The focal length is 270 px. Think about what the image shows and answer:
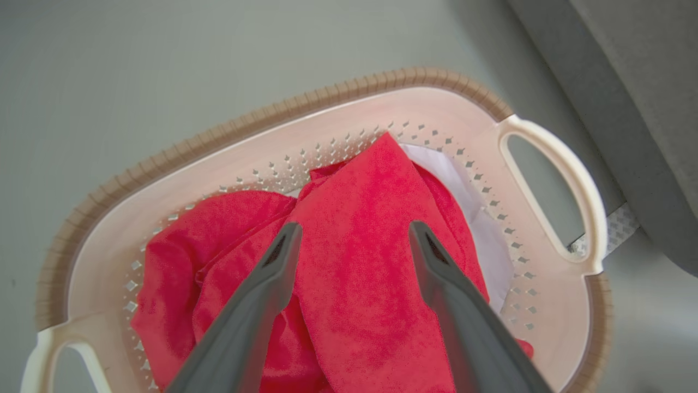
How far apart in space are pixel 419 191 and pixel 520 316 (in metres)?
0.123

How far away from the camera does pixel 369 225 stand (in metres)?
0.189

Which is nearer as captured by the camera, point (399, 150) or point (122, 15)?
point (399, 150)

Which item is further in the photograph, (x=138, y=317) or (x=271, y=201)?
(x=271, y=201)

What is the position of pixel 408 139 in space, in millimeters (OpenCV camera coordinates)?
(53, -62, 242)

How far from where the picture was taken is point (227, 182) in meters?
0.198

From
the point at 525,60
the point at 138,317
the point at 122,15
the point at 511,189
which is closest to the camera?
the point at 138,317

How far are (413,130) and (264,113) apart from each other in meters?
0.129

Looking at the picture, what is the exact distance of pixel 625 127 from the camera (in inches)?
10.95

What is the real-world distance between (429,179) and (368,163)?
6.0 cm

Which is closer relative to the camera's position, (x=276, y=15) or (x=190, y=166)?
(x=190, y=166)

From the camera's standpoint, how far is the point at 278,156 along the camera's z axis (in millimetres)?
206

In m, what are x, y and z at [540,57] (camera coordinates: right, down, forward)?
(0.276, -0.218, 0.376)

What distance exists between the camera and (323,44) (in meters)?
0.340

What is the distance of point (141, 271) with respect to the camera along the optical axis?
0.172 meters

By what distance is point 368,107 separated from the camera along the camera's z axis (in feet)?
0.657

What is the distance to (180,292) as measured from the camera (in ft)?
0.526

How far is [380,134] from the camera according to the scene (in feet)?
0.778

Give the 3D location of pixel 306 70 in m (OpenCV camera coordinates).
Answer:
(-0.054, -0.170, 0.330)

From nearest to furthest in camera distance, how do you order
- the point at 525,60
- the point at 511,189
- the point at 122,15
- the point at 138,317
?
the point at 138,317 → the point at 511,189 → the point at 122,15 → the point at 525,60

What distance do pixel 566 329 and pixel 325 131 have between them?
21.4cm

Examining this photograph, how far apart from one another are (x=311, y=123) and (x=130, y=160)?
23.2cm
